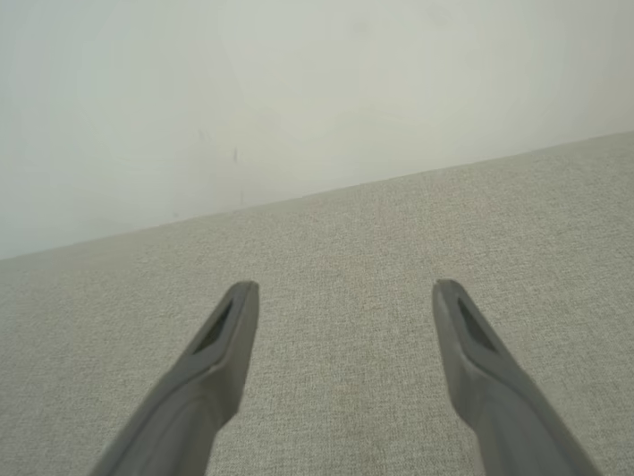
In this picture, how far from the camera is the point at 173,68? 20.7 inches
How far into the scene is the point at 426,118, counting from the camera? 20.7 inches
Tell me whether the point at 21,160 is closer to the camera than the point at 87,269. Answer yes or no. no
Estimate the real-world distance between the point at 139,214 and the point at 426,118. 16.1 inches
